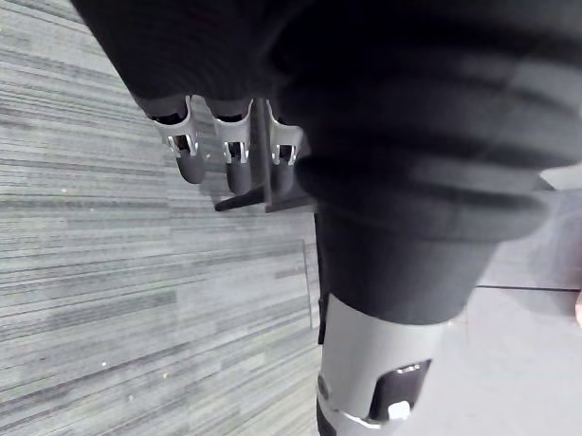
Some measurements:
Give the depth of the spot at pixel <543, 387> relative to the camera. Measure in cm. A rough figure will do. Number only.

67

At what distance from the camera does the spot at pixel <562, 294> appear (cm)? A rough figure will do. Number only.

64

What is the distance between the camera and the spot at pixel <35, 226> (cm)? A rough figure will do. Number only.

49

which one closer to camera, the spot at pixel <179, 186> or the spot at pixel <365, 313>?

spot at pixel <365, 313>

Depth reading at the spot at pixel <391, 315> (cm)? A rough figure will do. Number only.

6

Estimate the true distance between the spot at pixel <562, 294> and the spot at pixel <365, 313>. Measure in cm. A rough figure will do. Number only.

85

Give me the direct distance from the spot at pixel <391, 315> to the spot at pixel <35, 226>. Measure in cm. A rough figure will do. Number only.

63

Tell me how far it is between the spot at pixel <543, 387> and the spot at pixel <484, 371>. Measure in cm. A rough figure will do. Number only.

13

